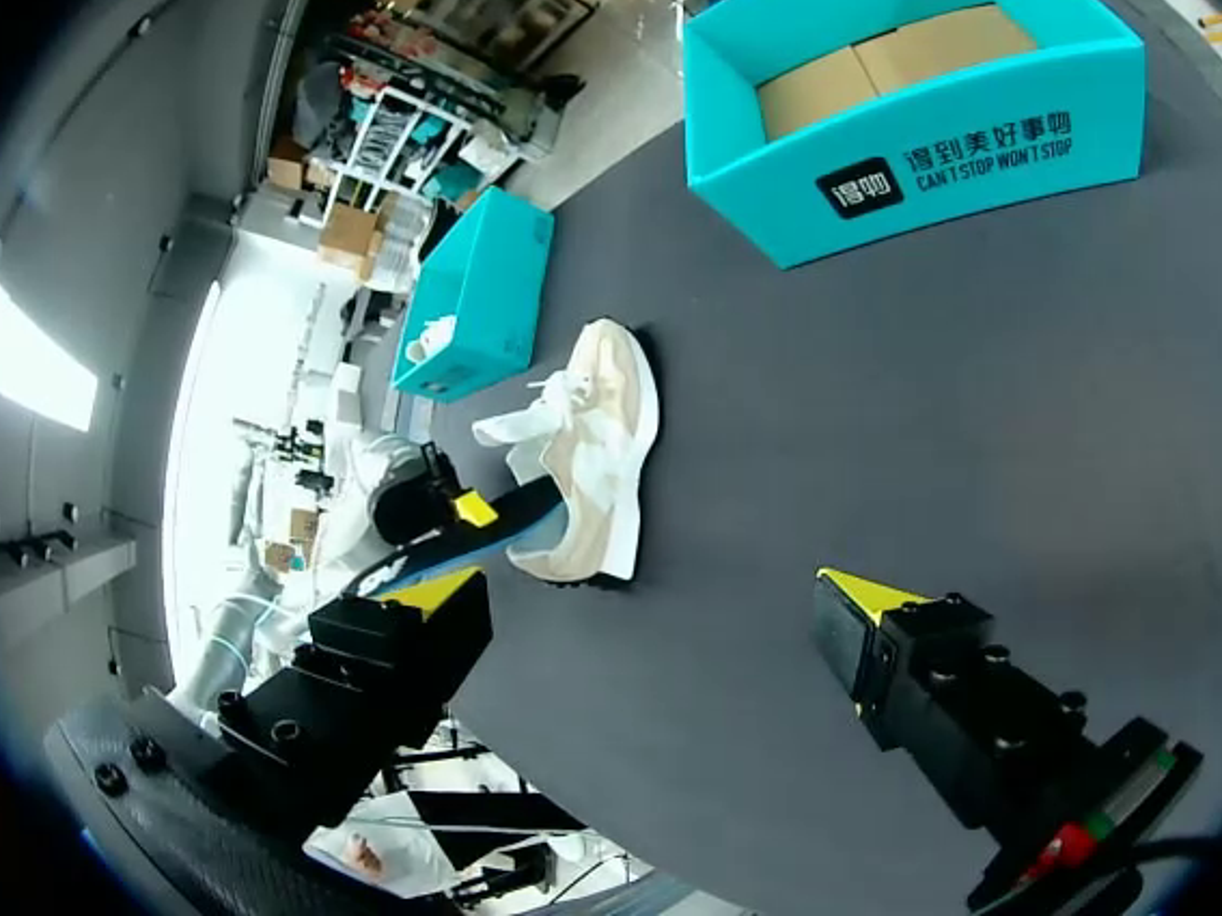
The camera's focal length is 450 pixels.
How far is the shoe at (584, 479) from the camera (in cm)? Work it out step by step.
True size ≈ 21.3 cm
Edge pixels: (554, 373), (612, 576)
Size in the image = √((612 - 554)² + (576 - 373)²) = 211 px
Depth = focal length · true size / size in the image = 450 · 21.3 / 211 = 45.4 cm
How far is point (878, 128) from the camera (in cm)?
22.0
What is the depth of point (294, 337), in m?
3.621
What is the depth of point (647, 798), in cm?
36.1
